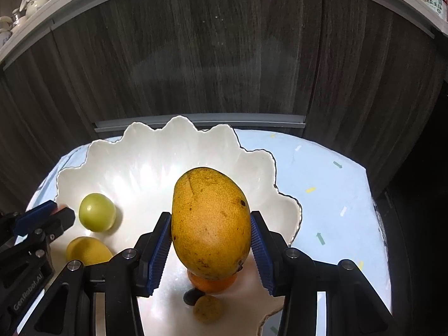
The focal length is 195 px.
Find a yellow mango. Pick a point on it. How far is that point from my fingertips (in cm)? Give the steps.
Where the fingertips would meet: at (211, 218), depth ≈ 12.9 cm
Yellow mango: at (211, 222), depth ≈ 9.8 cm
Forward = object depth - fingertip depth = 9.8 - 12.9 = -3.1 cm
Right of the fingertips ≈ 0.0 cm
Down from the fingertips ≈ -0.7 cm
Distance = √(forward² + right² + down²) = √((-3.1)² + 0.0² + (-0.7)²) = 3.2 cm
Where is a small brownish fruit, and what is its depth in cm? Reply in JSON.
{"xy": [208, 308], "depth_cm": 13.0}
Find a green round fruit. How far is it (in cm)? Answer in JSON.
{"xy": [97, 212], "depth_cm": 18.7}
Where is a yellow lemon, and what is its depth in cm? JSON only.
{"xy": [89, 251], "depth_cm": 14.9}
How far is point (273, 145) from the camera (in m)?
0.287
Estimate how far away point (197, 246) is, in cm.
9.3
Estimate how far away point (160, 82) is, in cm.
39.1
